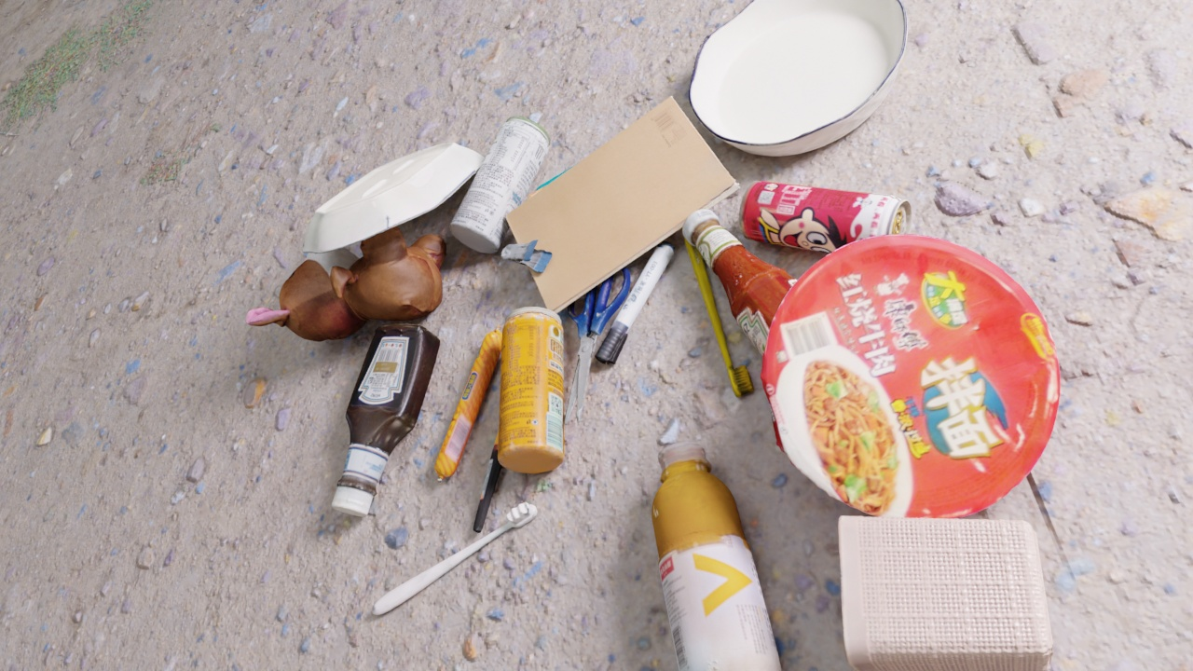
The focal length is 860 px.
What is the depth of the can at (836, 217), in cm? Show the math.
Edges: (741, 210), (905, 230)
Actual span: about 13.9 cm
Span in pixels = sqrt((905 - 741)^2 + (230 - 210)^2) = 165 px
Depth = focal length * actual span / span in pixels = 860 * 13.9 / 165 = 72.4 cm
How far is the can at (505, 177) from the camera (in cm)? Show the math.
Edges: (534, 122), (467, 247)
Actual span: about 15.4 cm
Span in pixels = sqrt((534 - 467)^2 + (247 - 122)^2) = 142 px
Depth = focal length * actual span / span in pixels = 860 * 15.4 / 142 = 93.3 cm
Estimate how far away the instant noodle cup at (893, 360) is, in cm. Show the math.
Edges: (761, 377), (1061, 377)
Actual span: about 20.7 cm
Span in pixels = 1061 - 761 = 300 px
Depth = focal length * actual span / span in pixels = 860 * 20.7 / 300 = 59.3 cm
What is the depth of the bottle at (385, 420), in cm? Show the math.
Edges: (412, 324), (349, 514)
Actual span: about 20.2 cm
Span in pixels = sqrt((412 - 349)^2 + (514 - 324)^2) = 200 px
Depth = focal length * actual span / span in pixels = 860 * 20.2 / 200 = 86.9 cm
